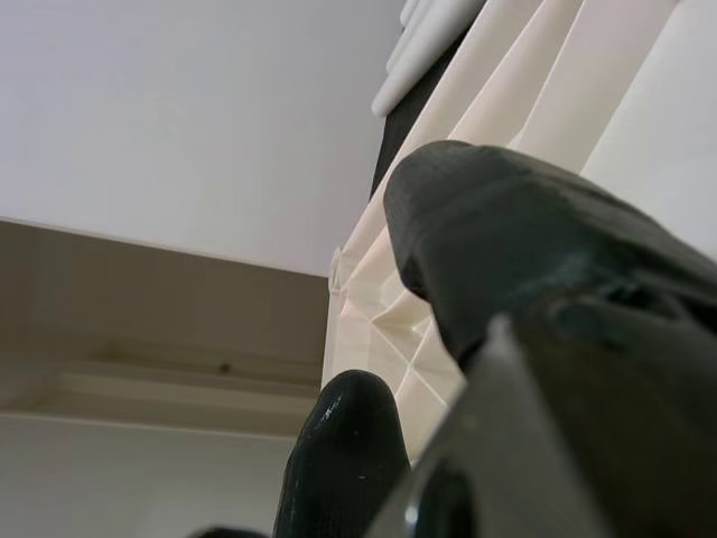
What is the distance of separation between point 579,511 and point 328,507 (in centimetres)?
6.5

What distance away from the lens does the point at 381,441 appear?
11.5cm

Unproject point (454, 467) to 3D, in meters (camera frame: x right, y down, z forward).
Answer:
(0.015, 0.032, 0.073)

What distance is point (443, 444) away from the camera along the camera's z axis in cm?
7.7

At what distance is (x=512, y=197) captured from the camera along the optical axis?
0.297 ft

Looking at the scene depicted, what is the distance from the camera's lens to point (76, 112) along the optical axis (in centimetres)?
84.3

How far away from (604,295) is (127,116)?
0.96 m

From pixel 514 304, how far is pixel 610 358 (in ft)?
0.05

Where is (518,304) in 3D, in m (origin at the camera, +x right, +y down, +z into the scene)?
(0.024, 0.006, 0.070)

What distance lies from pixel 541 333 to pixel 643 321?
0.02 metres

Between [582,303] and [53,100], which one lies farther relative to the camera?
[53,100]

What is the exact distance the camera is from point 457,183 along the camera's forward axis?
107 millimetres

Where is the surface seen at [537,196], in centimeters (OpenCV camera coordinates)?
(3.4, -1.4, 8.9)

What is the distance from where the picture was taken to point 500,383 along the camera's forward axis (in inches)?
2.62

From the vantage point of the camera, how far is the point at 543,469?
0.06 metres

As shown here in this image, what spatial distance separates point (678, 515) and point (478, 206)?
2.29 inches

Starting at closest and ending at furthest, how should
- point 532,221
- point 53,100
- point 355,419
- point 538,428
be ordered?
point 538,428
point 532,221
point 355,419
point 53,100

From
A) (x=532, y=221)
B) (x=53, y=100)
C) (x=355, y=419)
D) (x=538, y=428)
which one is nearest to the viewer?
(x=538, y=428)

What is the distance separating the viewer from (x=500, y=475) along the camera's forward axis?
0.217ft

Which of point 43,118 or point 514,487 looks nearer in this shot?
point 514,487

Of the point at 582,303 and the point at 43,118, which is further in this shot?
the point at 43,118

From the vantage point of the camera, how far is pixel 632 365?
0.211 ft
